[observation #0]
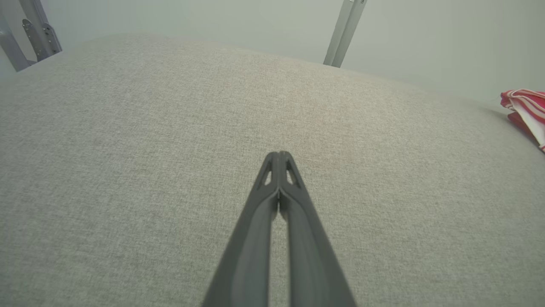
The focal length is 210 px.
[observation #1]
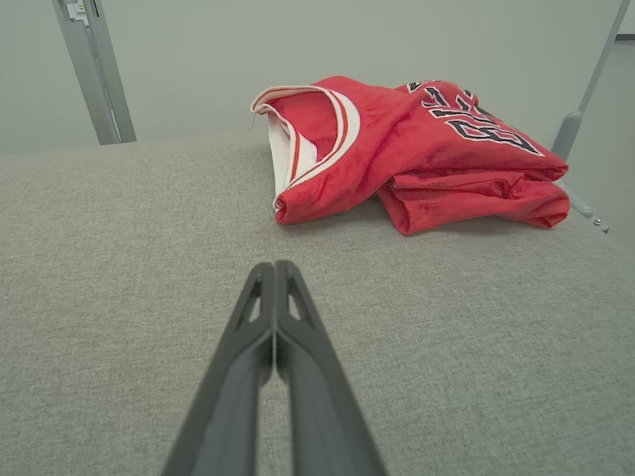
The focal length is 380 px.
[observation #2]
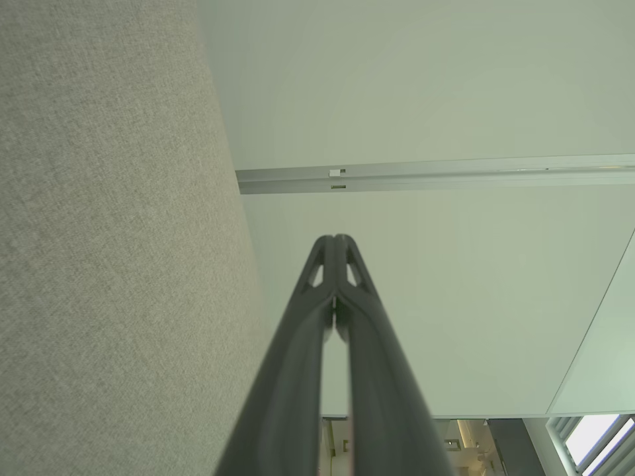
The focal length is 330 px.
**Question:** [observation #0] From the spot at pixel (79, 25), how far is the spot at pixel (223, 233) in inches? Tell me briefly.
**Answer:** roughly 35 inches

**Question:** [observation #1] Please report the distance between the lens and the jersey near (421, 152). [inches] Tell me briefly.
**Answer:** 11 inches, roughly.

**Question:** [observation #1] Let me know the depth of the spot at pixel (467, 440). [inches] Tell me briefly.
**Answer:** That's 7 inches.

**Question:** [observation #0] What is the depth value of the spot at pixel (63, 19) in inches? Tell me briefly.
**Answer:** About 24 inches.

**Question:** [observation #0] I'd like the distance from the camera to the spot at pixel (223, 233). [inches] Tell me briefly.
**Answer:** Somewhere near 6 inches.

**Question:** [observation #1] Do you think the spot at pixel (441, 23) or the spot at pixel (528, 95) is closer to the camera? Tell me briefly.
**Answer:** The spot at pixel (441, 23), by the look of it.

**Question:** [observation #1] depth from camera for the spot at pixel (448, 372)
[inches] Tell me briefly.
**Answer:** Depth: 8 inches.

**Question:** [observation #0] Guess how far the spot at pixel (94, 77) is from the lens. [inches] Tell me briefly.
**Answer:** 10 inches from the camera.

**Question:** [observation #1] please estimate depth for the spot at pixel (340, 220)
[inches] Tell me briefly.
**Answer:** Estimated at 11 inches.

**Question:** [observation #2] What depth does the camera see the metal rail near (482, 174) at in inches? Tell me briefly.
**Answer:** The camera is 27 inches from the metal rail near (482, 174).

